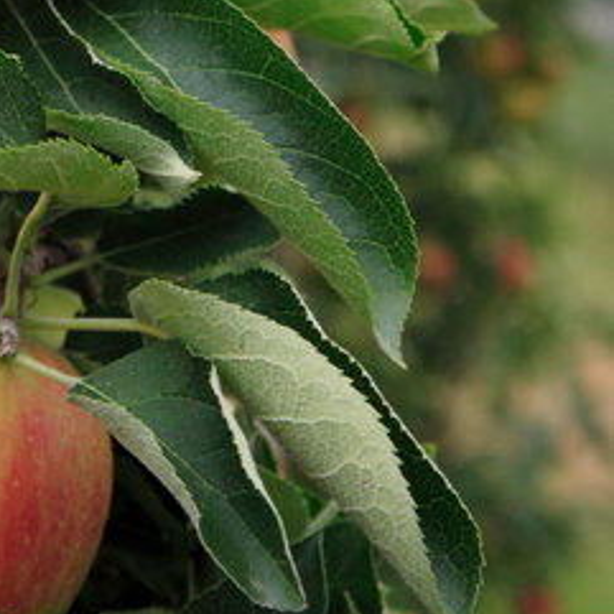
Can you tell how far the green leaf seen at x=329, y=426 is from the camera (centimetres)? -> Around 49.8 centimetres.
